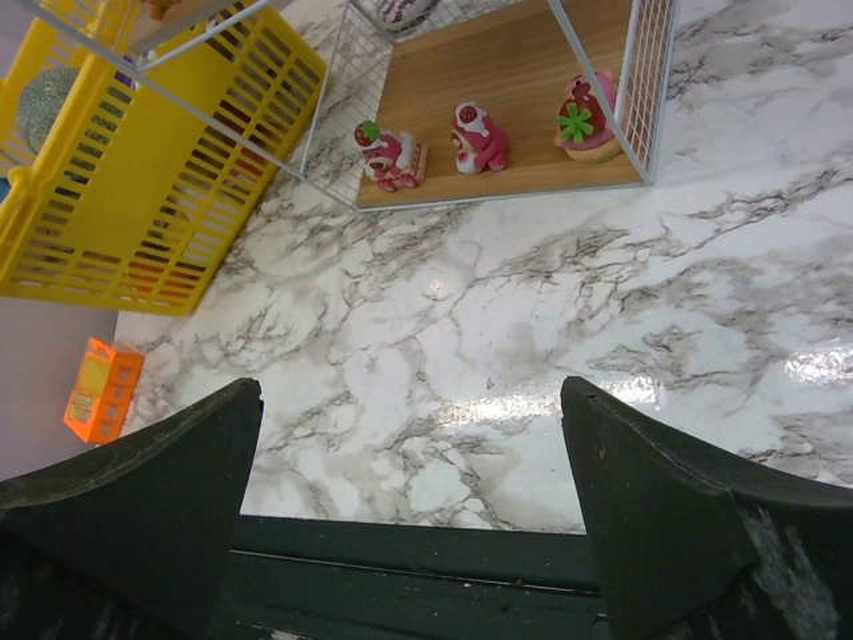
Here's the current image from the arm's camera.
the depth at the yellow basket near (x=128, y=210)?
around 57.0 cm

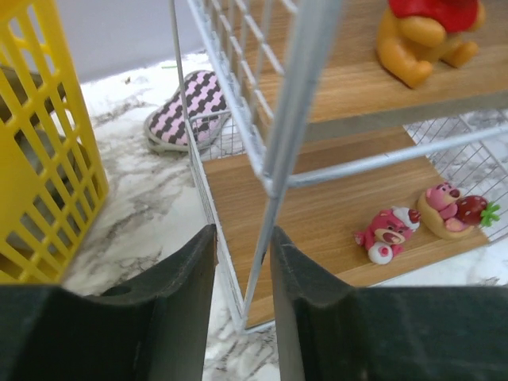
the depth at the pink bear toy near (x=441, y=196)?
around 33.1 cm

